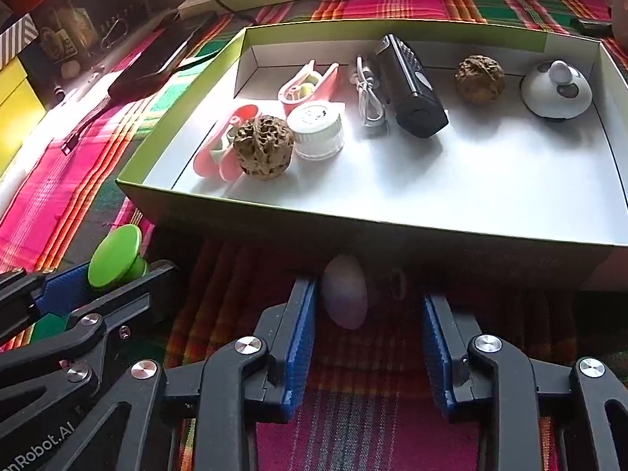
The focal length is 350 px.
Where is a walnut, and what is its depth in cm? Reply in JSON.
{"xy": [262, 145], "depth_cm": 15.0}
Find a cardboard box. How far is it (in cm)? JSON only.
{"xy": [516, 196], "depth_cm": 14.9}
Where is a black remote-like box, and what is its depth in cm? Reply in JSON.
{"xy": [405, 88], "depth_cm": 16.3}
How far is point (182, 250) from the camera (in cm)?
15.2
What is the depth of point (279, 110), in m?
0.205
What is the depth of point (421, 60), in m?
0.212
